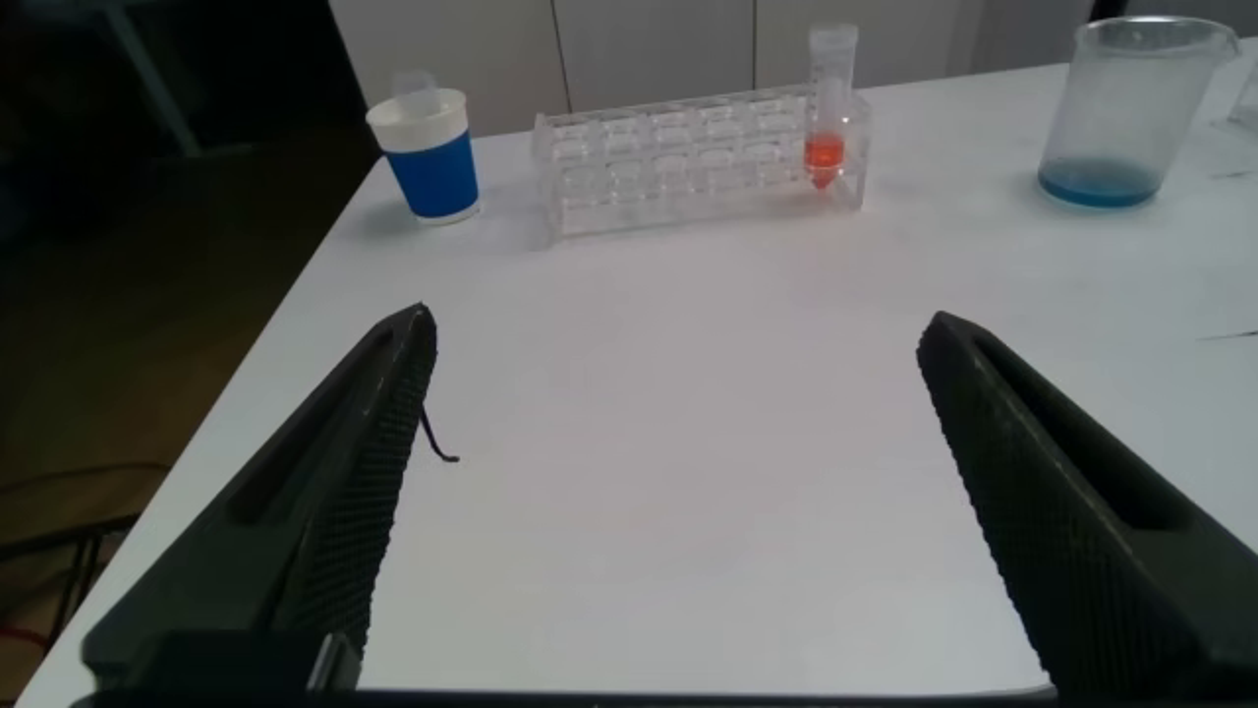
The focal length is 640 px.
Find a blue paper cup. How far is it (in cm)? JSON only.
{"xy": [425, 144], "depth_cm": 48.3}
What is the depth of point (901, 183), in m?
0.49
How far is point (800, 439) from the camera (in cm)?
31.5
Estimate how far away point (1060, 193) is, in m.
0.44
